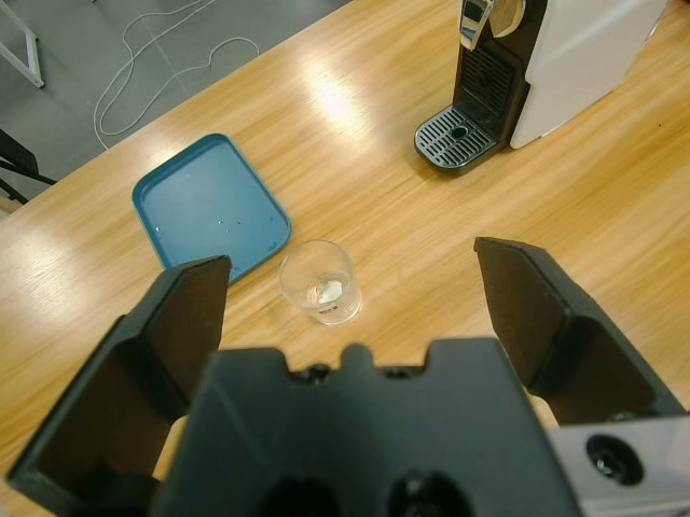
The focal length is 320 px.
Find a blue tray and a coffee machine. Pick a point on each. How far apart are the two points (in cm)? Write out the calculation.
Blue tray: at (205, 205), depth ≈ 45.3 cm
Coffee machine: at (537, 59), depth ≈ 27.9 cm
Offset in the image plane ≈ 38.1 cm
Depth offset = 45.3 - 27.9 = 17.4 cm
Distance = sqrt(offset in the image plane^2 + depth offset^2) = sqrt(38.1^2 + 17.4^2) = 41.9 cm
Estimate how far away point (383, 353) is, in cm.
34.6
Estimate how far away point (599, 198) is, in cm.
36.3
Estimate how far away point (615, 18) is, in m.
0.282
